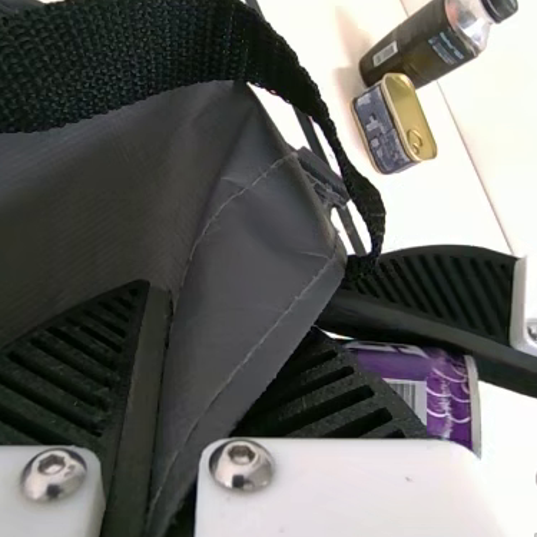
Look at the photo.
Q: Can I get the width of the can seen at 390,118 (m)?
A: Maybe 0.068m.
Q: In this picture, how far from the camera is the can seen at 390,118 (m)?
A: 0.569m.
